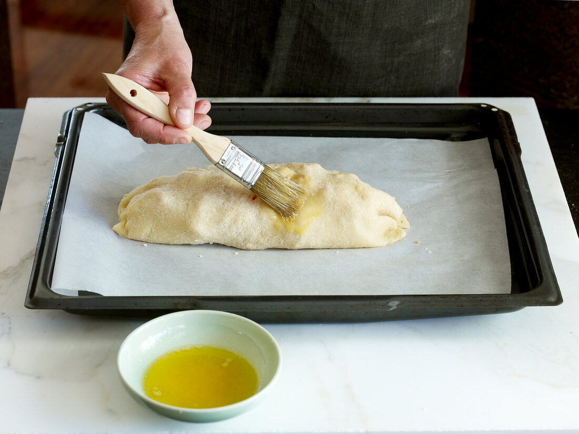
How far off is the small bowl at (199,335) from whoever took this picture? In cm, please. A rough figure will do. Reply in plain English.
The range from the camera to the small bowl at (199,335) is 72 centimeters.
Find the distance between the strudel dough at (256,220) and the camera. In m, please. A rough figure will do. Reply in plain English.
The distance from the camera to the strudel dough at (256,220) is 0.84 meters.
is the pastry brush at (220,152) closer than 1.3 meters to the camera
yes
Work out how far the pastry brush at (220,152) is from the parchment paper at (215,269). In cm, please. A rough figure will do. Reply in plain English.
From the pastry brush at (220,152) to the parchment paper at (215,269) it is 11 centimeters.
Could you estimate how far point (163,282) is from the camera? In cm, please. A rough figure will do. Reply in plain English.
Along the camera's viewing axis, point (163,282) is 80 centimeters out.
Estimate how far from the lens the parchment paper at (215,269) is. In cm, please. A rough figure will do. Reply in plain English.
Measured from the camera, the parchment paper at (215,269) is 82 centimeters away.
